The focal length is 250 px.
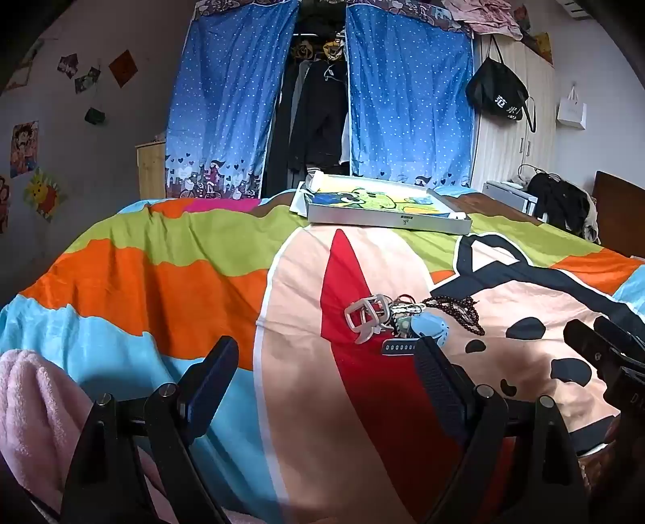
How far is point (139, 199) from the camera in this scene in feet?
4.711

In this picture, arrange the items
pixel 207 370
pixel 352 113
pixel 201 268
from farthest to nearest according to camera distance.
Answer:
pixel 352 113 > pixel 201 268 > pixel 207 370

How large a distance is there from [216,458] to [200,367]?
0.396 feet

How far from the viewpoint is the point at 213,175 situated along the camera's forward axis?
1.117m

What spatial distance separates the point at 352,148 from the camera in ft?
3.490

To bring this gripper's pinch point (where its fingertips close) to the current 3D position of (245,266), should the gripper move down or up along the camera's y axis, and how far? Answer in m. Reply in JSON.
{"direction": "up", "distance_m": 0.043}

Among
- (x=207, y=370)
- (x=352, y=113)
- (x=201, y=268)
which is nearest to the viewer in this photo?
(x=207, y=370)

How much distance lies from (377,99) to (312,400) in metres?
1.232

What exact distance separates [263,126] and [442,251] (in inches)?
39.06

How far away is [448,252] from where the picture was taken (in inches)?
16.67

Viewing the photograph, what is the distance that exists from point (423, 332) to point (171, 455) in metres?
0.292

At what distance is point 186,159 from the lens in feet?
3.528

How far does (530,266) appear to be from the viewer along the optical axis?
40.2 centimetres

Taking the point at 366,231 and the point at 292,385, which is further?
the point at 366,231

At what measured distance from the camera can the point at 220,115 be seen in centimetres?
97.1

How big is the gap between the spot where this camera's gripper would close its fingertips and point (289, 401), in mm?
104

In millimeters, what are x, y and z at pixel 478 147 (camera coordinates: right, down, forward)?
(843, -679, 1038)

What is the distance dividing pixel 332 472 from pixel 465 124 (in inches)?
54.28

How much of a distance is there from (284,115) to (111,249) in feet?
3.219

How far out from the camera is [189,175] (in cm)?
111.5

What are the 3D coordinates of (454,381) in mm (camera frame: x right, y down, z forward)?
(47, 40, 74)

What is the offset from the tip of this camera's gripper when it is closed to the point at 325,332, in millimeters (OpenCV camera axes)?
(1, 41, 171)

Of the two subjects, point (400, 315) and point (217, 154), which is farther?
point (217, 154)

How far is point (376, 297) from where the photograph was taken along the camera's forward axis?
14.57 inches

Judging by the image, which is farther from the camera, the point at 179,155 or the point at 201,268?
the point at 179,155

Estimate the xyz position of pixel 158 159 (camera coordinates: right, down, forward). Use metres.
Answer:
(-1.063, -0.722, 1.202)

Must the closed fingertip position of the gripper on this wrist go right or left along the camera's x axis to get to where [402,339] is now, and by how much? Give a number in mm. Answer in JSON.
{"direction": "right", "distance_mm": 84}
